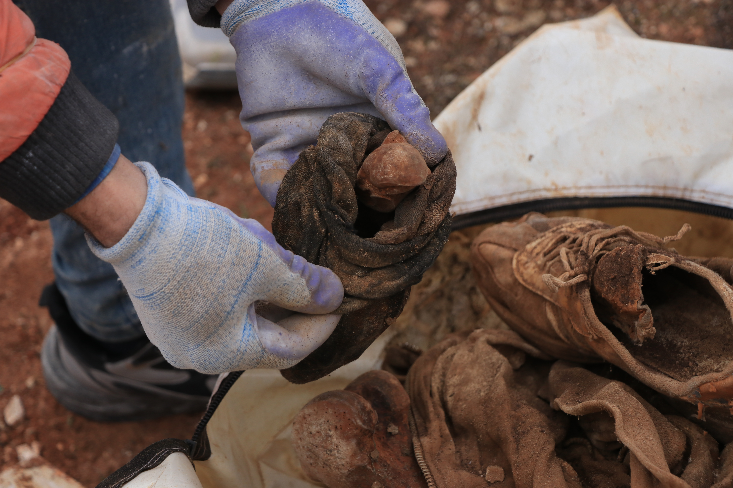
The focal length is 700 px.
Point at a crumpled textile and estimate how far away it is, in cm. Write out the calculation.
Location: (358, 236)
Edges: (354, 358), (360, 115)
Apparent size = √((360 - 354)² + (358 - 115)²) = 243 px
Actual size ≈ 17.7 cm
Distance = focal length × actual size / apparent size = 700 × 17.7 / 243 = 51.0 cm
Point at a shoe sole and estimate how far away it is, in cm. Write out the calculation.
Location: (107, 390)
Edges: (42, 366), (202, 410)
Apparent size = √((202 - 42)² + (410 - 366)²) = 166 px
Actual size ≈ 19.3 cm
Distance = focal length × actual size / apparent size = 700 × 19.3 / 166 = 81.4 cm
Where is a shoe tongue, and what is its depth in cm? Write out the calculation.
Location: (624, 291)
Edges: (615, 249), (636, 342)
Apparent size = √((636 - 615)² + (342 - 249)²) = 95 px
Actual size ≈ 7.3 cm
Distance = focal length × actual size / apparent size = 700 × 7.3 / 95 = 53.8 cm
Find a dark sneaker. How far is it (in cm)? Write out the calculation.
Location: (114, 374)
Edges: (44, 344), (204, 409)
Apparent size = √((204 - 44)² + (409 - 344)²) = 173 px
Actual size ≈ 19.6 cm
Distance = focal length × actual size / apparent size = 700 × 19.6 / 173 = 79.3 cm
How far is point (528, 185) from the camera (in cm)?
73.0
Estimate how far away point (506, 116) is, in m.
0.758
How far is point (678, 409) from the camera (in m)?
0.532
